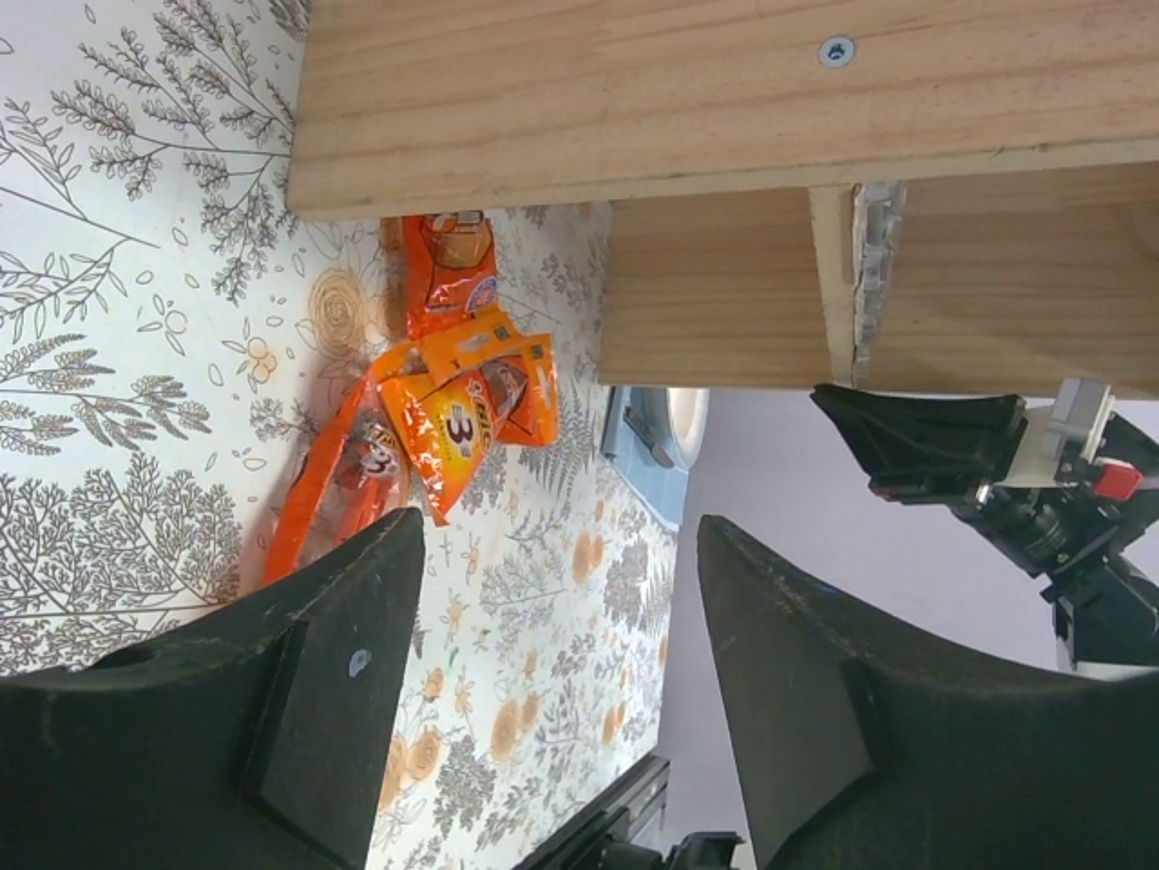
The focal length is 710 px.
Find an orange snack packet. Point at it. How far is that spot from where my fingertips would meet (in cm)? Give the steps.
Where the fingertips would meet: pixel (558, 527), depth ≈ 14.9 cm
Orange snack packet: pixel (448, 249), depth ≈ 35.3 cm
Forward = object depth − fingertip depth = 35.3 − 14.9 = 20.4 cm
Right of the fingertips ≈ -5.7 cm
Down from the fingertips ≈ -11.4 cm
Total distance = √(forward² + right² + down²) = √(20.4² + (-5.7)² + (-11.4)²) = 24.1 cm
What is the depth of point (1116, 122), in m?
0.180
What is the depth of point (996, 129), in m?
0.190
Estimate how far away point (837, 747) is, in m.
0.073
